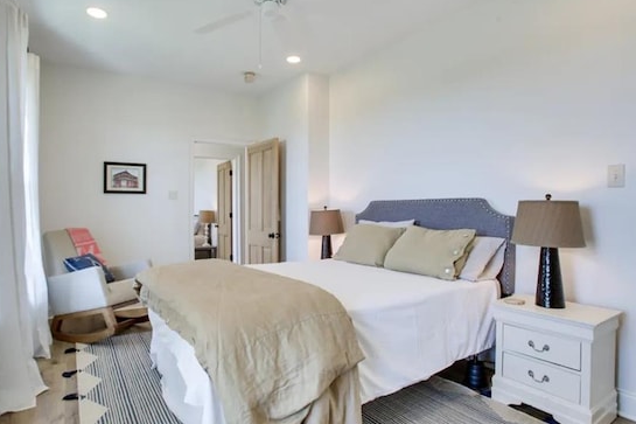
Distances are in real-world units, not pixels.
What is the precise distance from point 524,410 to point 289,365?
1.51 metres

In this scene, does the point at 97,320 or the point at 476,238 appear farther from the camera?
the point at 97,320

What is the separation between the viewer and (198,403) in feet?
5.50

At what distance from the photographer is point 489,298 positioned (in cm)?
244

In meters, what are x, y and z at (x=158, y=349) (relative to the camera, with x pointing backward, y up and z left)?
(-2.54, -0.88, 1.02)

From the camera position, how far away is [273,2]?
9.37 feet

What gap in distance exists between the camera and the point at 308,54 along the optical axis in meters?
3.92

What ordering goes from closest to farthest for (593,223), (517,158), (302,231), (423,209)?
(593,223)
(517,158)
(423,209)
(302,231)

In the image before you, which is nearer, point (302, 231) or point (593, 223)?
point (593, 223)

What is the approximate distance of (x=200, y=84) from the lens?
4980mm

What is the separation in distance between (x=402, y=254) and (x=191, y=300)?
155cm

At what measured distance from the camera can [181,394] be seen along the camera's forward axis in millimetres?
2017

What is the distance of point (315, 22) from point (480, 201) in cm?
195

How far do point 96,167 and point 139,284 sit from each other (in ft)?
7.86

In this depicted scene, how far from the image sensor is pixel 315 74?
4.46 m

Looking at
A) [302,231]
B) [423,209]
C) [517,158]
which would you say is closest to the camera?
[517,158]

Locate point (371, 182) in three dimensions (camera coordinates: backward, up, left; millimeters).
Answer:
(-3860, 286, -536)

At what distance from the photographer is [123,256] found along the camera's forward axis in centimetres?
464

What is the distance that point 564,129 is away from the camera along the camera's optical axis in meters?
2.37

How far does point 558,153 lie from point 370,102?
76.7 inches

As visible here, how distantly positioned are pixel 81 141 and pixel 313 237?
2.74 meters

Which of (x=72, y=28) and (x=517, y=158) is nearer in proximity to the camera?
(x=517, y=158)

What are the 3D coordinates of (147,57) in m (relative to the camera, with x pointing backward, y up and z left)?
(-4.11, 1.55, 1.71)
